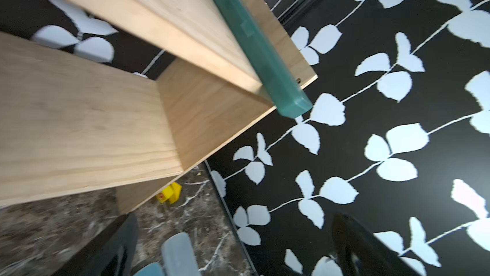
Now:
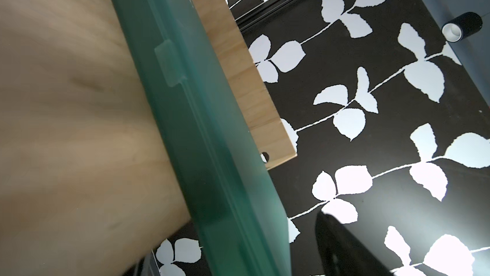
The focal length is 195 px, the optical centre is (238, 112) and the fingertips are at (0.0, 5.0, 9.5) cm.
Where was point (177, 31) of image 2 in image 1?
[249, 17]
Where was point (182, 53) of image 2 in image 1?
[253, 26]
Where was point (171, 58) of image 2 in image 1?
[247, 26]
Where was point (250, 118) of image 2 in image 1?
[287, 63]
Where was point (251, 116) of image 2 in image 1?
[288, 61]
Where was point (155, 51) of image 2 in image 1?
[240, 25]
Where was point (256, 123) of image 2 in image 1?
[291, 64]
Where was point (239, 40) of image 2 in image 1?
[277, 25]
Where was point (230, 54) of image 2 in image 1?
[273, 32]
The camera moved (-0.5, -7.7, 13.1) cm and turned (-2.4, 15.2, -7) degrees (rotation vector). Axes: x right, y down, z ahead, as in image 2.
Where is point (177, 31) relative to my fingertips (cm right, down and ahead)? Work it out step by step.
Same point in image 1: (249, 17)
Lens distortion: small, but non-square pixels can throw off triangulation
Depth ≈ 8.3 cm
Right of the camera ≈ -2.6 cm
Down from the camera ≈ -3.2 cm
Offset = (right, down, depth) − fingertips = (-2.6, -3.2, 8.3) − (0.0, 5.0, 9.5) = (-2.6, -8.2, -1.2) cm
Between the fingers? no
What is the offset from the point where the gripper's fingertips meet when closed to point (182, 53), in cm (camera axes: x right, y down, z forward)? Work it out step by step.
Same point in image 1: (253, 26)
Lens distortion: small, but non-square pixels can throw off triangulation
Depth ≈ 8.0 cm
Right of the camera = (x − centre x) × depth ÷ focal length = (182 − 238) × 8.0 ÷ 195 = -2.3 cm
Down from the camera = (y − centre y) × depth ÷ focal length = (53 − 112) × 8.0 ÷ 195 = -2.4 cm
Offset = (right, down, depth) − fingertips = (-2.3, -2.4, 8.0) − (0.0, 5.0, 9.5) = (-2.3, -7.4, -1.5) cm
Between the fingers? no
